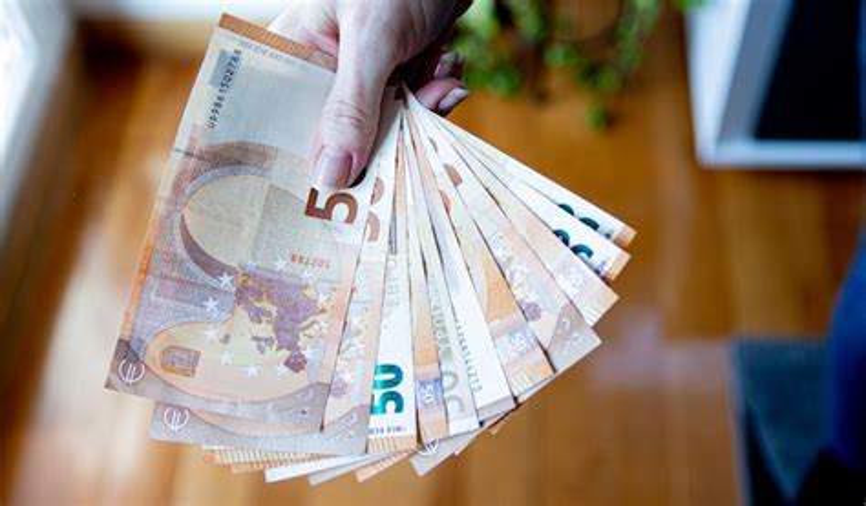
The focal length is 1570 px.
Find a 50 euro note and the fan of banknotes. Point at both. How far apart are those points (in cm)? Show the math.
50 euro note: at (243, 243), depth ≈ 55.6 cm
Fan of banknotes: at (349, 280), depth ≈ 56.6 cm
Difference in the image plane ≈ 3.9 cm
Depth difference = 56.6 − 55.6 = 1.0 cm
Straight-line distance = √(difference in the image plane² + depth difference²) = √(3.9² + 1.0²) = 4.0 cm
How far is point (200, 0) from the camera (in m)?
0.605
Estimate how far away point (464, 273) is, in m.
0.579
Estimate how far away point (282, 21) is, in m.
0.574
